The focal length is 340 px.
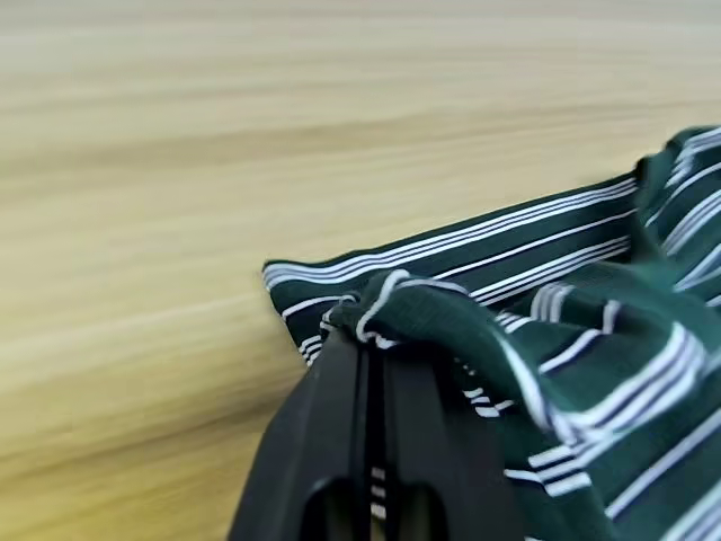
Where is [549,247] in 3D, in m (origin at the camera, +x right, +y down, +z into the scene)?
(0.094, -0.023, 0.175)

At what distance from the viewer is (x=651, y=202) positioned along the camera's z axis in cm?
19.1

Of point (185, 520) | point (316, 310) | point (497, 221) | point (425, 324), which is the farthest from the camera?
point (497, 221)

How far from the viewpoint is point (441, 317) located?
0.070 meters

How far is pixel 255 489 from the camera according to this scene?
0.051 meters

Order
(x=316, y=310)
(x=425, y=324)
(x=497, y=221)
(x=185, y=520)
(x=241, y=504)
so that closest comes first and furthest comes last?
(x=241, y=504), (x=425, y=324), (x=185, y=520), (x=316, y=310), (x=497, y=221)

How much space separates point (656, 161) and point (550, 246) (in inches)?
3.73

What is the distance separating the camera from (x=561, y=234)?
0.180m

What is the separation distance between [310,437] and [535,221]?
17.4cm

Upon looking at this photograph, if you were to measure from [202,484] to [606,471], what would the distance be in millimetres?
144

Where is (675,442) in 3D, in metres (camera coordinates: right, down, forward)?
(0.118, 0.058, 0.129)

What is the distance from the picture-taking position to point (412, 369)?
0.219 feet

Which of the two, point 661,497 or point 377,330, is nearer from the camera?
point 377,330

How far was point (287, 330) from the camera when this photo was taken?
0.149m

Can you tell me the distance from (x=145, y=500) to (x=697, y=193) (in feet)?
0.968

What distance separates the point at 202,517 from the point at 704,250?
26.1cm

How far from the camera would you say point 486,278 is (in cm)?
16.0

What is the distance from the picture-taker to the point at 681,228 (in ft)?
0.597

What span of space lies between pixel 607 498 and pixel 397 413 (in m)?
0.111

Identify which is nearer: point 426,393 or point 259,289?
point 426,393

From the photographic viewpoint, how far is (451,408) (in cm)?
6.1

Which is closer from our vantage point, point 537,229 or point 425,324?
point 425,324

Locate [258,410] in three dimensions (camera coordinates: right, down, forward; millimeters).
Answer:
(-41, 46, 132)
